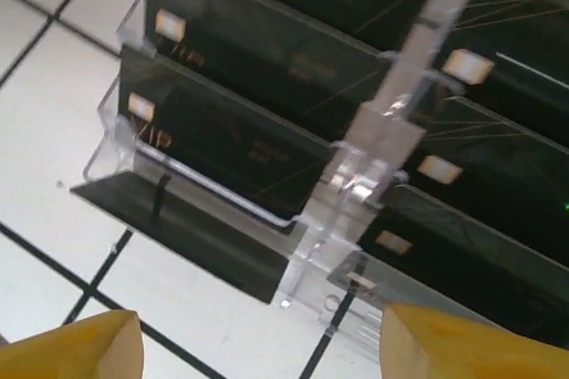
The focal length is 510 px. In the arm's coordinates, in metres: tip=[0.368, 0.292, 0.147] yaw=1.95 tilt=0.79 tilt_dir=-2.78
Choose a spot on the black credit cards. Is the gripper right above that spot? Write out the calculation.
Black credit cards: at (280, 45)
Going straight down, the gripper lands at: (253, 325)
Error right in the image ≈ 0.009 m
Error up in the image ≈ 0.088 m
Image right, in the arm's axes = (cos(yaw), sin(yaw)) = (cos(1.95), sin(1.95)) = (-0.370, 0.929)
Image up, in the arm's axes = (-sin(yaw), cos(yaw)) = (-0.929, -0.370)
Move = error right * image right + error up * image up = 0.009 * (-0.370, 0.929) + 0.088 * (-0.929, -0.370) = (-0.085, -0.024) m
New position = tip + move = (0.368, 0.292) + (-0.085, -0.024) = (0.283, 0.268) m
Distance to move = sqrt((-0.085)^2 + (-0.024)^2) = 0.088 m
Lined up (within 0.02 m)? 0.088 >= 0.02, so no
